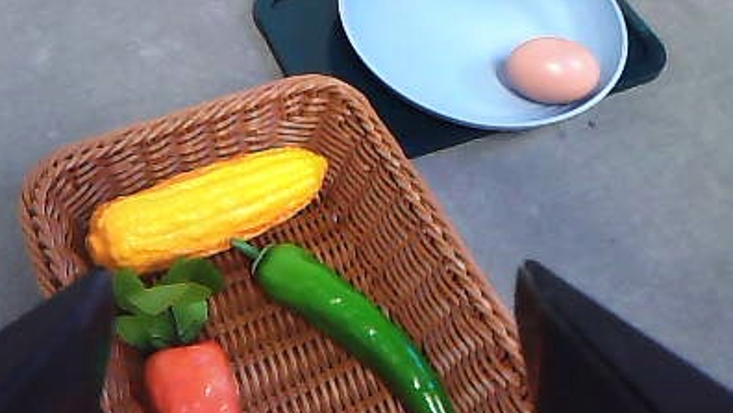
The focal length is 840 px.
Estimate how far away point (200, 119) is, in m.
0.466
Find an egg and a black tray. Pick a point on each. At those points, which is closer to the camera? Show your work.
Egg: pixel (548, 67), depth ≈ 54.5 cm
Black tray: pixel (297, 19), depth ≈ 60.1 cm
Compare the depths: 54.5 < 60.1
Answer: egg
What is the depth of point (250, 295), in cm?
45.6
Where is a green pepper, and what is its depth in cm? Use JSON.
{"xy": [289, 271], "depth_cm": 43.2}
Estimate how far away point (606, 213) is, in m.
0.530
